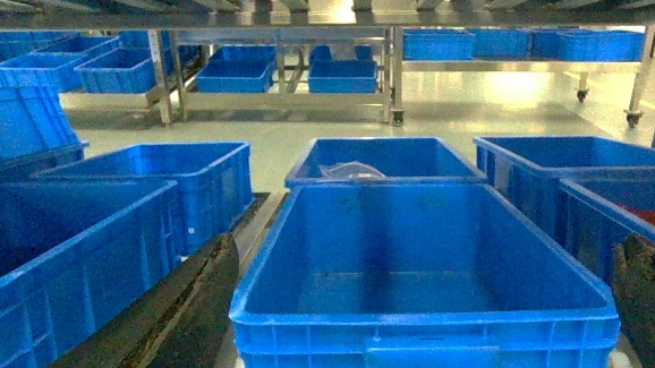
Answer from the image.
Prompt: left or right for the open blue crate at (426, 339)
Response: Right

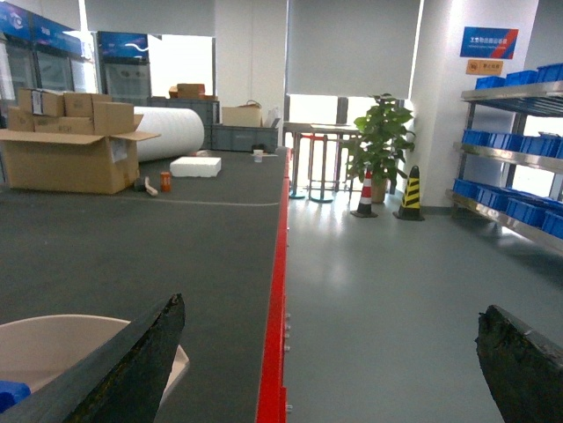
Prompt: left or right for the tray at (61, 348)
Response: Left

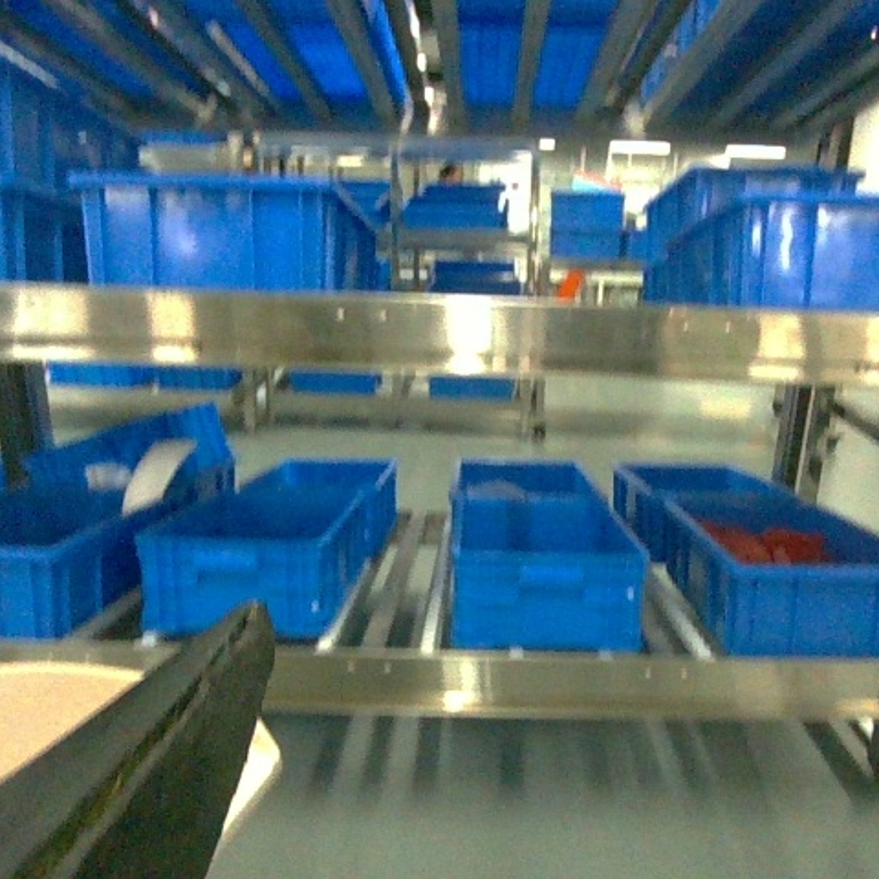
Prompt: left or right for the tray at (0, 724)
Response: Left

